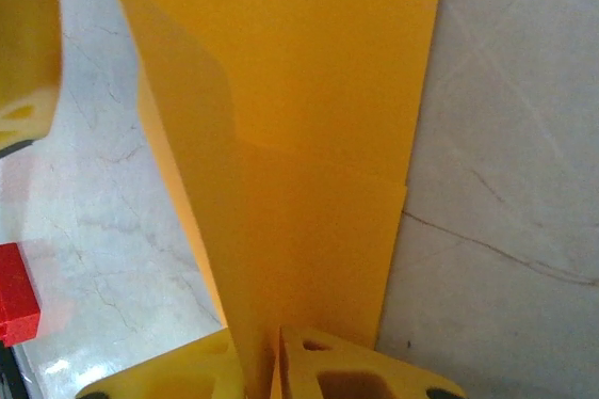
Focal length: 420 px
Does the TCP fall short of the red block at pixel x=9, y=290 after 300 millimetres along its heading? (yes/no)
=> no
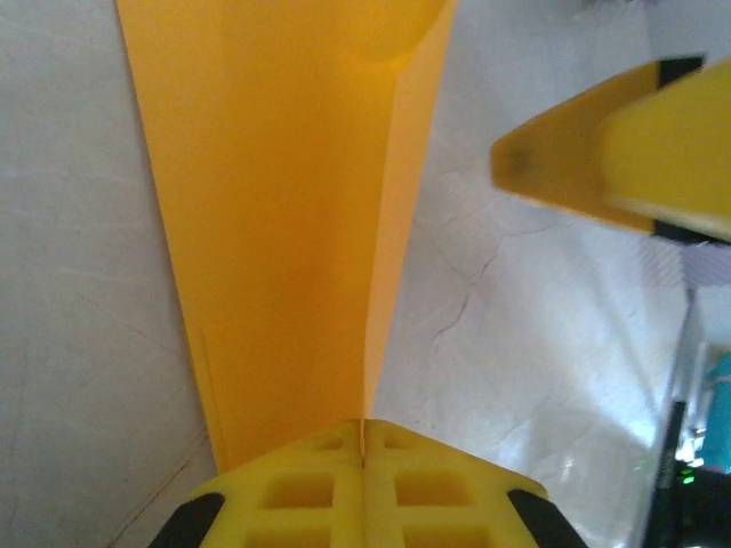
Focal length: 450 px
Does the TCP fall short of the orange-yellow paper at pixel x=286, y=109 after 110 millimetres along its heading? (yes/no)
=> no
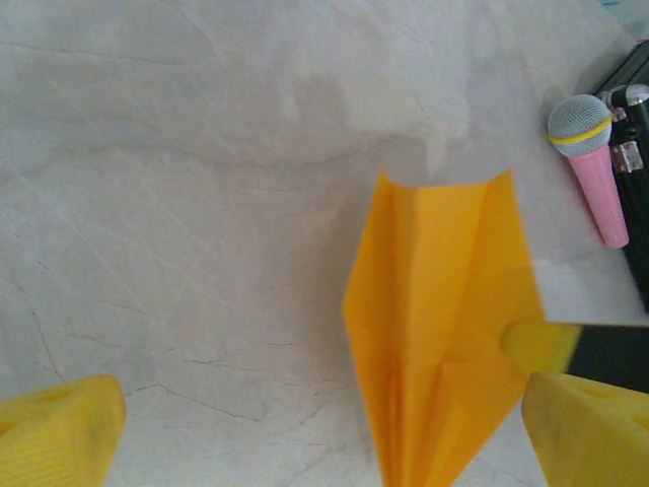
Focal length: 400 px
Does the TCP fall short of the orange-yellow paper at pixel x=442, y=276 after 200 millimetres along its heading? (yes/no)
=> no
